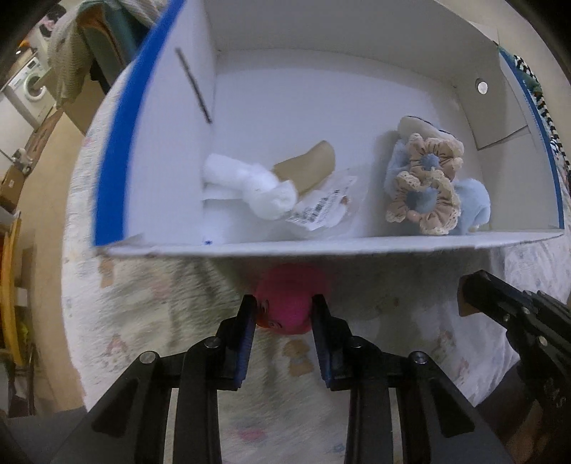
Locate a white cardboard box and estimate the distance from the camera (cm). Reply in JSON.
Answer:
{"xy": [321, 246], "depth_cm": 5.2}

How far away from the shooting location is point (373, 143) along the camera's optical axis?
0.575 feet

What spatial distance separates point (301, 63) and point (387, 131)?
11.5 cm

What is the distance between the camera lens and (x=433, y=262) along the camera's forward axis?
6.49 inches

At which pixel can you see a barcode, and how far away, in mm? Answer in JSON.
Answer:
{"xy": [321, 211], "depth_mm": 138}

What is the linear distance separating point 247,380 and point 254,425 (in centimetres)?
3.9

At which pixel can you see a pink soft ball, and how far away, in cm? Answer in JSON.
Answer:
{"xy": [289, 303], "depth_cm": 11.1}

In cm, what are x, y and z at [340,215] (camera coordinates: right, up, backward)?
(3.6, 1.7, -13.6)

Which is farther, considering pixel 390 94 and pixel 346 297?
pixel 390 94

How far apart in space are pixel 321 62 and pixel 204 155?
165 mm

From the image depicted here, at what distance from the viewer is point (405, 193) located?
0.145 metres

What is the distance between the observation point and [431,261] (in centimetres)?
16.5

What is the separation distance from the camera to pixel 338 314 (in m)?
0.150

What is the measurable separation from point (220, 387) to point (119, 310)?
13.5 cm

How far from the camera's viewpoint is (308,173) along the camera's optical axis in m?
0.151

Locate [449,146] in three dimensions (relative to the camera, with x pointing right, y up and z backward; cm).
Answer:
(12.1, 7.0, -11.4)

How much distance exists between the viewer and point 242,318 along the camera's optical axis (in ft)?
0.319

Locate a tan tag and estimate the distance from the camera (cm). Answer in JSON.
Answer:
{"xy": [310, 166], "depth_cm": 15.1}

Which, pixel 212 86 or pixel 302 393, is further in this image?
pixel 212 86

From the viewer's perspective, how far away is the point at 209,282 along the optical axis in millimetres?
150
